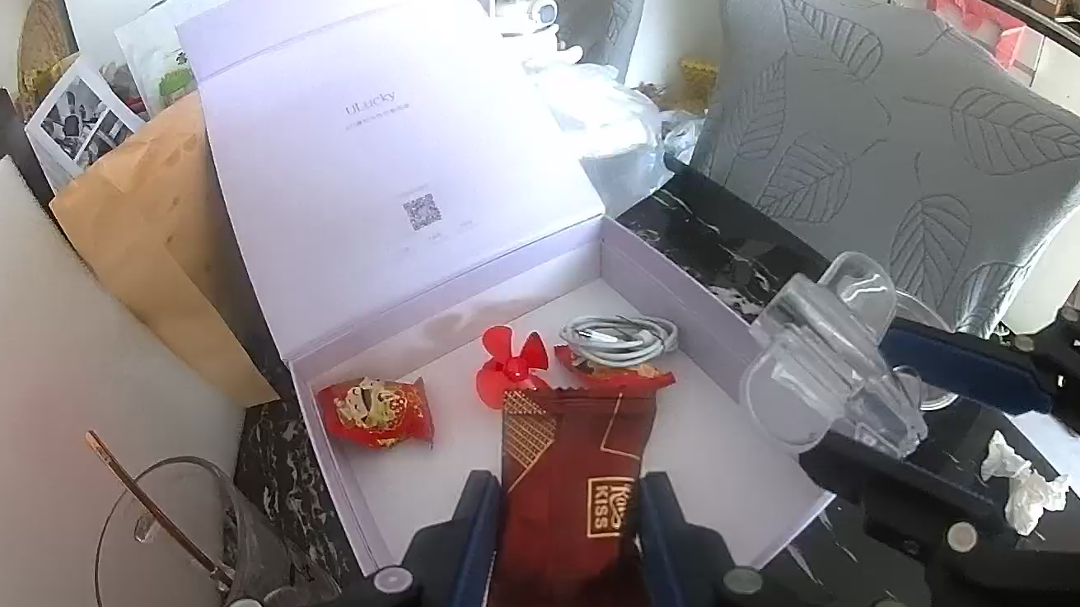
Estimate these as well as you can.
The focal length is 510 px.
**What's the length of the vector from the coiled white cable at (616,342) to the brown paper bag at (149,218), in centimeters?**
29.4

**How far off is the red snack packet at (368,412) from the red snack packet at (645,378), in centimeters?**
15.6

